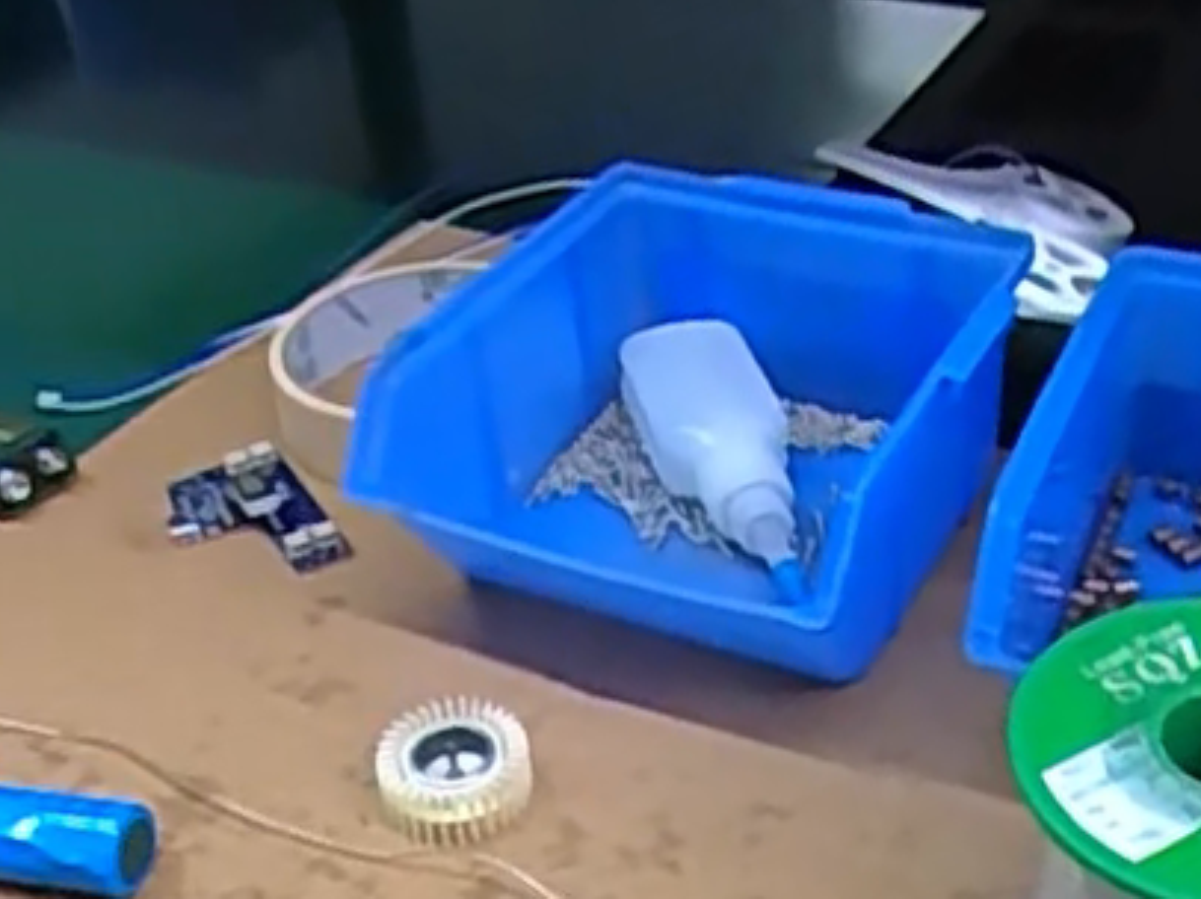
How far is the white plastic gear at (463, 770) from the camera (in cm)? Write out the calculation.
Endpoints: (373, 772), (534, 773)
Real span ≈ 3.4 cm
Span in pixels = √((534 - 373)² + (773 - 772)²) = 161 px
Focal length ≈ 1720 px
Depth = focal length · real span / span in pixels = 1720 · 3.4 / 161 = 36.3 cm
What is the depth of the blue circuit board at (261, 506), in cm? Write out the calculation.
Endpoints: (169, 533), (344, 534)
Real span ≈ 4.6 cm
Span in pixels = √((344 - 169)² + (534 - 533)²) = 175 px
Depth = focal length · real span / span in pixels = 1720 · 4.6 / 175 = 45.2 cm
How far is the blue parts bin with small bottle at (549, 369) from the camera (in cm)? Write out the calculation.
Endpoints: (397, 335), (973, 503)
Real span ≈ 15.0 cm
Span in pixels = √((973 - 397)² + (503 - 335)²) = 600 px
Depth = focal length · real span / span in pixels = 1720 · 15.0 / 600 = 43.0 cm
